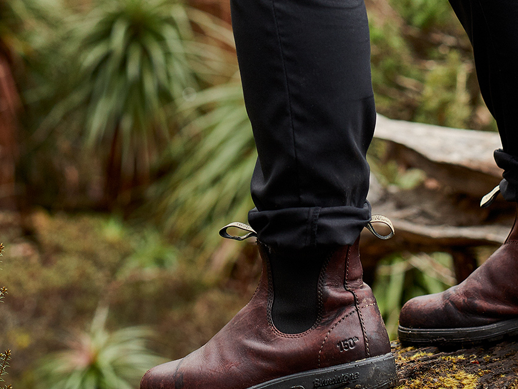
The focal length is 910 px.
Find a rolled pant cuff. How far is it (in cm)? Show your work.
Position in the image: (309, 226)
Edge pixels: (251, 226), (367, 222)
Span in pixels = √((367 − 251)² + (226 − 222)²) = 116 px
Physical span ≈ 12.4 cm
Distance = focal length × physical span / span in pixels = 910 × 12.4 / 116 = 97.3 cm
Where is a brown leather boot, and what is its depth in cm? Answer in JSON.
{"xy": [284, 356], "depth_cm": 100.4}
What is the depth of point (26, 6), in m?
4.120
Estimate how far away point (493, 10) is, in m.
1.026
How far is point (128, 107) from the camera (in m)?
3.806
